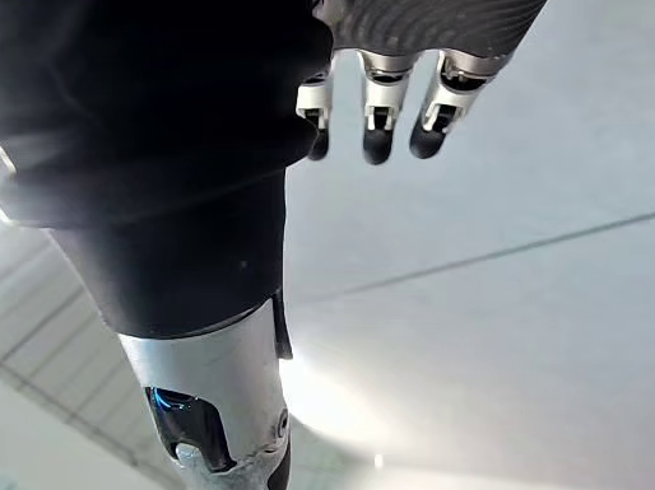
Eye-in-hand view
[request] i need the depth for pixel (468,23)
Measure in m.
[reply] 0.083 meters.
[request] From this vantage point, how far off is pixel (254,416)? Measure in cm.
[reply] 8.9 centimeters.
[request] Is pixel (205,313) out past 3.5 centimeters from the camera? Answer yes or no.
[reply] Yes.
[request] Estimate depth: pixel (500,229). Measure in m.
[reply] 0.674 meters.
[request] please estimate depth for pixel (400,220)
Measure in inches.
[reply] 29.8 inches.
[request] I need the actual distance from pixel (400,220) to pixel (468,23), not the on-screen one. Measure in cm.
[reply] 68.4 centimeters.
